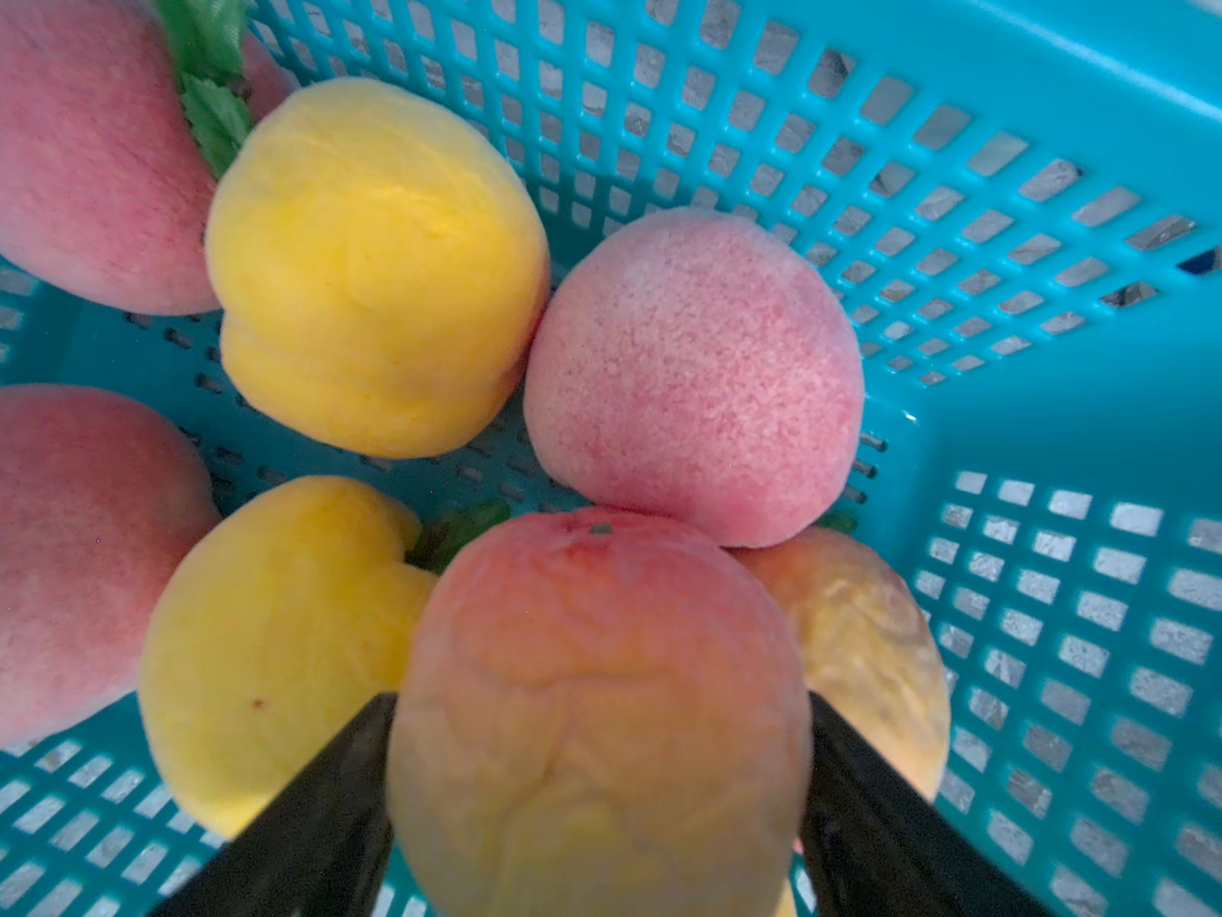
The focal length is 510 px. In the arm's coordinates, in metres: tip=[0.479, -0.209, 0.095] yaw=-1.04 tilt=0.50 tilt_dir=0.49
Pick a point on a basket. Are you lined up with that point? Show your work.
Basket: at (1147, 397)
Spot straight below the gripper: (600, 724)
Error right in the picture ≈ 0.122 m
Error up in the picture ≈ 0.058 m
Picture right, in the arm's axes = (cos(yaw), sin(yaw)) = (cos(-1.04), sin(-1.04)) = (0.506, -0.862)
Picture up, in the arm's axes = (-sin(yaw), cos(yaw)) = (0.862, 0.506)
Move = error right * picture right + error up * picture up = 0.122 * (0.506, -0.862) + 0.058 * (0.862, 0.506) = (0.112, -0.076) m
Goal = tip + move = (0.479, -0.209) + (0.112, -0.076) = (0.591, -0.285) m
Distance to move = sqrt(0.112^2 + (-0.076)^2) = 0.135 m
Lined up (within 0.02 m)? 0.135 >= 0.02, so no
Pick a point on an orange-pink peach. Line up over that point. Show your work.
Orange-pink peach: at (597, 714)
Spot straight below the gripper: (600, 724)
Error right in the picture ≈ -0.001 m
Error up in the picture ≈ 0.016 m
Picture right, in the arm's axes = (cos(yaw), sin(yaw)) = (cos(-1.04), sin(-1.04)) = (0.506, -0.862)
Picture up, in the arm's axes = (-sin(yaw), cos(yaw)) = (0.862, 0.506)
Move = error right * picture right + error up * picture up = -0.001 * (0.506, -0.862) + 0.016 * (0.862, 0.506) = (0.013, 0.009) m
Goal = tip + move = (0.479, -0.209) + (0.013, 0.009) = (0.492, -0.200) m
Distance to move = sqrt(0.013^2 + 0.009^2) = 0.016 m
Lined up before the move (within 0.02 m)? 0.016 < 0.02, so yes
